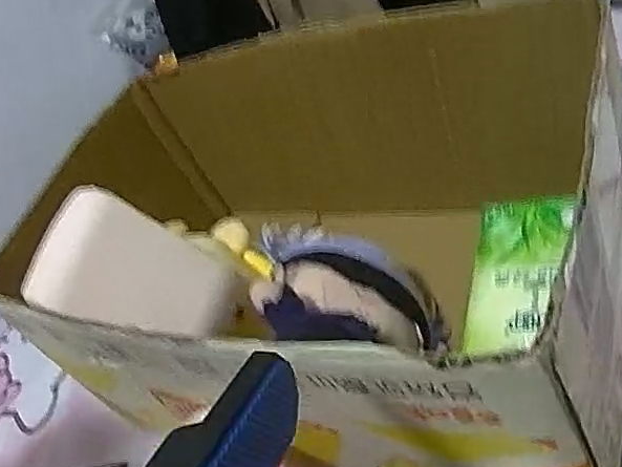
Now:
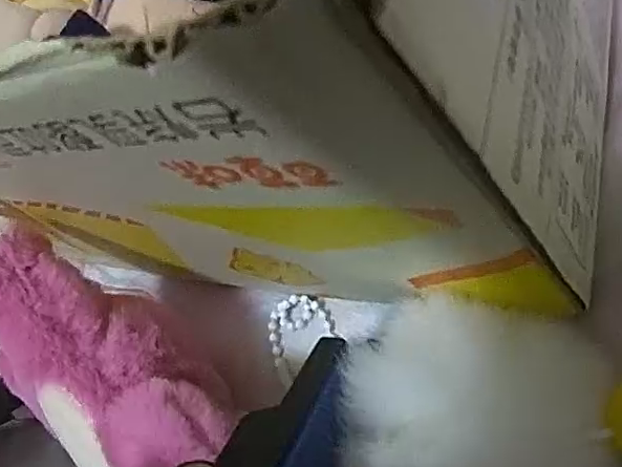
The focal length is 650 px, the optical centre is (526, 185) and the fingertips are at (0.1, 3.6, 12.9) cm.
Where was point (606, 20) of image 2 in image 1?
out of view
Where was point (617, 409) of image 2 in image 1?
out of view
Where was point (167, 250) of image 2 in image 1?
[334, 453]
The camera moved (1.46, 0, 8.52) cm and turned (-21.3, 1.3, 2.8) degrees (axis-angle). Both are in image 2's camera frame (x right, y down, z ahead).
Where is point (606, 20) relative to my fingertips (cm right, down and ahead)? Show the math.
In image 1: out of view, so can't triangulate
Depth by eye ≈ 15.2 cm
Right of the camera = (x − centre x) × depth / focal length = (606 − 526) × 15.2 / 650 = 1.9 cm
Down from the camera = (y − centre y) × depth / focal length = (20 − 185) × 15.2 / 650 = -3.9 cm
From the fingertips = (right, down, depth) − fingertips = (1.9, -3.9, 15.2) − (0.1, 3.6, 12.9) = (1.8, -7.5, 2.3) cm
Between the fingers? no
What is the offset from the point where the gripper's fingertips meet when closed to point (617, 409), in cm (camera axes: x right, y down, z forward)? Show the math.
In image 1: out of view, so can't triangulate
Depth by eye ≈ 11.3 cm
Right of the camera ≈ 1.7 cm
Down from the camera ≈ 4.1 cm
From the fingertips = (right, down, depth) − fingertips = (1.7, 4.1, 11.3) − (0.1, 3.6, 12.9) = (1.6, 0.5, -1.6) cm
Between the fingers? yes
